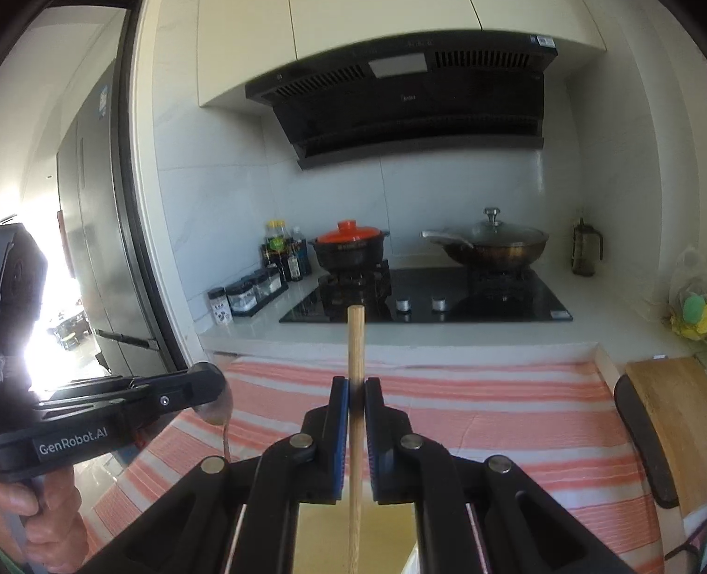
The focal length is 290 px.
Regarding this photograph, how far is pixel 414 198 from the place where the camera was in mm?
1014

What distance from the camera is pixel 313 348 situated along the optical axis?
630 mm

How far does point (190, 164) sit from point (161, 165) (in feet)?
0.383

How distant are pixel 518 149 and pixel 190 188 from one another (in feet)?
3.635

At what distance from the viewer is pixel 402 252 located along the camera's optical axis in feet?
3.604

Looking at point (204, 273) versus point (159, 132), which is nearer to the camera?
point (159, 132)

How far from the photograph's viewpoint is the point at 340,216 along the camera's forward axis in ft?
3.677

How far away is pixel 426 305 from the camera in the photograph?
71.7 centimetres

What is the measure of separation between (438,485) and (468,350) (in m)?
0.516

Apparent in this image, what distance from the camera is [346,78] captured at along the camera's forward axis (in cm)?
69.8

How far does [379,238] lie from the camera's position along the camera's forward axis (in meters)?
0.825

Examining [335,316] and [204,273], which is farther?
[204,273]

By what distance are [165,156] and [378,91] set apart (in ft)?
2.177

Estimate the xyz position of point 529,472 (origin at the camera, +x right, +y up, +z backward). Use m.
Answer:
(0.244, -0.249, -0.275)

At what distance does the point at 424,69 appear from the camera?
0.646 m

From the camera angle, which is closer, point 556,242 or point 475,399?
point 475,399

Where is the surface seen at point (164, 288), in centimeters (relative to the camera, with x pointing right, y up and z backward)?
(-51.5, 0.6, -65.8)

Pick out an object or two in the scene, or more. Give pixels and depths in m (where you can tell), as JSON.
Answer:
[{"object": "long wooden stick", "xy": [356, 340], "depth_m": 0.120}, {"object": "spoon", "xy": [217, 408], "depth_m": 0.149}, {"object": "wooden board", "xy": [676, 419]}]
